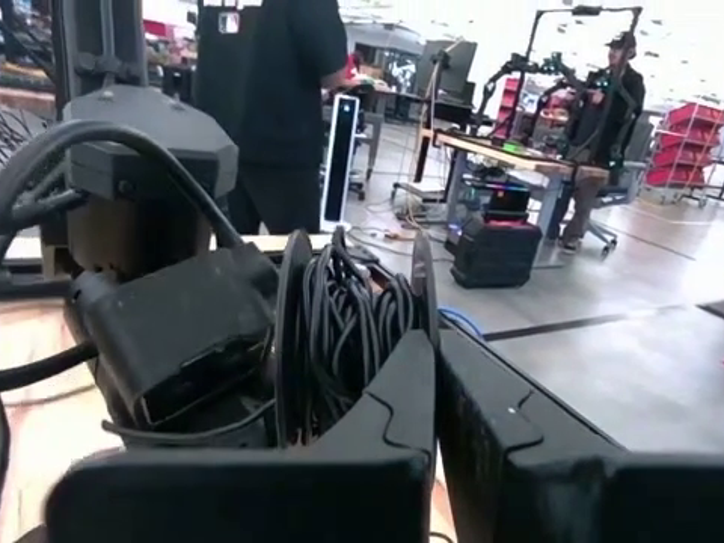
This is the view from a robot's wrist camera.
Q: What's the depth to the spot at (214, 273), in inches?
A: 6.3 inches
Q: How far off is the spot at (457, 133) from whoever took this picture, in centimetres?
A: 363.6 centimetres
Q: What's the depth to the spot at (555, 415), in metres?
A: 0.064 metres
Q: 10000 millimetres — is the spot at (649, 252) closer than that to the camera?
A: Yes
